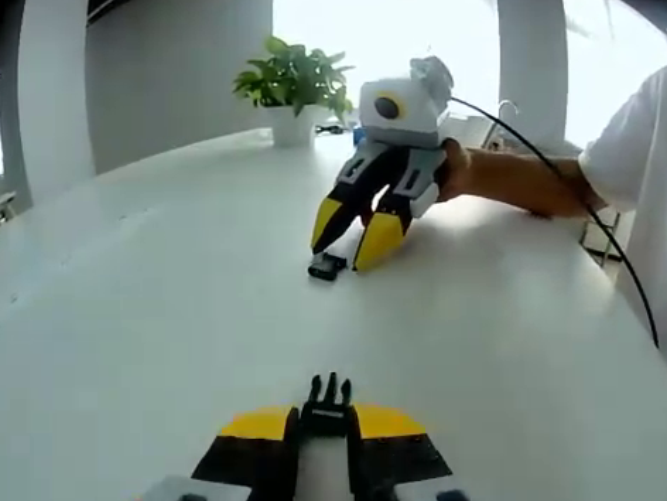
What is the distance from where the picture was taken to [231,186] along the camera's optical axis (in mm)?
473

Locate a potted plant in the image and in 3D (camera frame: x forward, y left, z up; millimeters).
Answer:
(296, 82), at (768, 101, 488)

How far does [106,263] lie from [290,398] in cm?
24.4

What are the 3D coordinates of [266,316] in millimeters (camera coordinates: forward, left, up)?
(187, 43, -43)

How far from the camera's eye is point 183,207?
0.384 metres

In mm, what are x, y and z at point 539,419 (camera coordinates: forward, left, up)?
(111, -111, -85)

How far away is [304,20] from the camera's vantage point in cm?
182.3

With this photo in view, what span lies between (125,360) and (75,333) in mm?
63

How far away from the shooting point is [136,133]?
7.781ft

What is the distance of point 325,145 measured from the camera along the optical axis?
36.09 inches

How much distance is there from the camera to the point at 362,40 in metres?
1.835

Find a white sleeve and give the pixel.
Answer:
[635,139]

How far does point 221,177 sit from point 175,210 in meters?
0.179

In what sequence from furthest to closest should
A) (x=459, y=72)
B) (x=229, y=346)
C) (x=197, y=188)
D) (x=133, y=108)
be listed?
(x=133, y=108)
(x=459, y=72)
(x=197, y=188)
(x=229, y=346)

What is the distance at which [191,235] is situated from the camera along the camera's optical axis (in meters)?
0.297

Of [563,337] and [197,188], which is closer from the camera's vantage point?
[563,337]

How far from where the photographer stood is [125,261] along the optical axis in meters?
0.248

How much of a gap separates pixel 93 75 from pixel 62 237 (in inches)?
136.49

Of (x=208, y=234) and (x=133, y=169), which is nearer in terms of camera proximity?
(x=208, y=234)

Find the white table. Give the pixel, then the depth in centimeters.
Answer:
[105, 337], 15.4 centimeters
